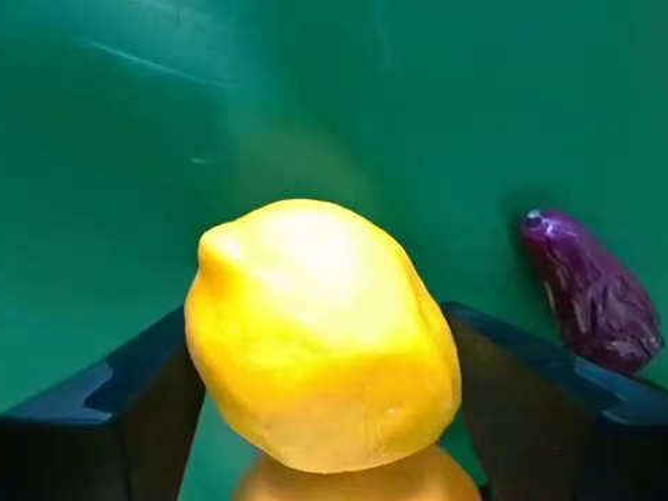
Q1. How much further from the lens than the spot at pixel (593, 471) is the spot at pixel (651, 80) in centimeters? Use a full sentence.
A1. Seen from the camera, the spot at pixel (651, 80) lies further off than the spot at pixel (593, 471) by about 4.8 cm.

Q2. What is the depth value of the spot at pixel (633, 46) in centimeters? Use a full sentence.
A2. Looking through the camera, the spot at pixel (633, 46) is about 10.7 cm away.

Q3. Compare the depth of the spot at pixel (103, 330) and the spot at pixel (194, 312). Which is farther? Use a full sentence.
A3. Between the spot at pixel (103, 330) and the spot at pixel (194, 312), the object deeper in the scene is the spot at pixel (103, 330).

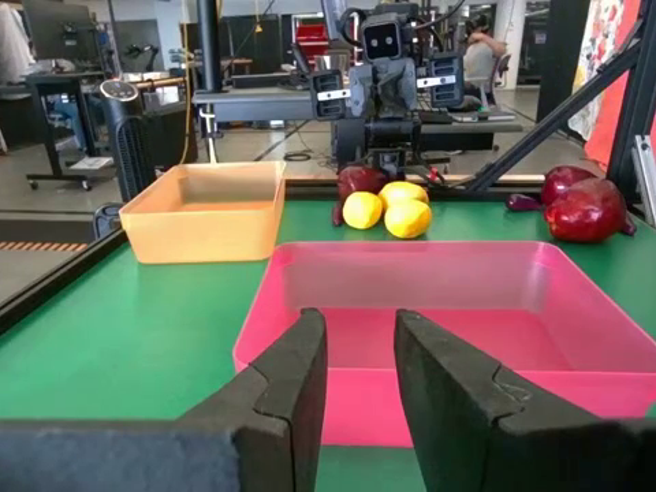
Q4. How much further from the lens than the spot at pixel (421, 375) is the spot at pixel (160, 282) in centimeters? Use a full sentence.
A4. Seen from the camera, the spot at pixel (160, 282) lies further off than the spot at pixel (421, 375) by about 41.8 cm.

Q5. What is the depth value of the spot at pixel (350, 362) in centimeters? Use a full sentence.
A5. Looking through the camera, the spot at pixel (350, 362) is about 35.8 cm away.

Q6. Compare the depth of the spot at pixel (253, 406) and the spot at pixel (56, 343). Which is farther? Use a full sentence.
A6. Between the spot at pixel (253, 406) and the spot at pixel (56, 343), the object deeper in the scene is the spot at pixel (56, 343).

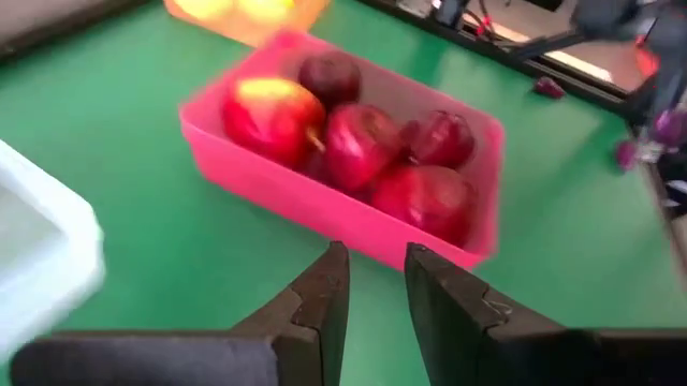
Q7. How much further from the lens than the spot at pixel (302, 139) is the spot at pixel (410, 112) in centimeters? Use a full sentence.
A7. Seen from the camera, the spot at pixel (410, 112) lies further off than the spot at pixel (302, 139) by about 8.5 cm.

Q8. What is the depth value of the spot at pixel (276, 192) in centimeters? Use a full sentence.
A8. Looking through the camera, the spot at pixel (276, 192) is about 27.5 cm away.

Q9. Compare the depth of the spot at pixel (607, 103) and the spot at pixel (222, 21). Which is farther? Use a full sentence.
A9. Between the spot at pixel (607, 103) and the spot at pixel (222, 21), the object deeper in the scene is the spot at pixel (607, 103).

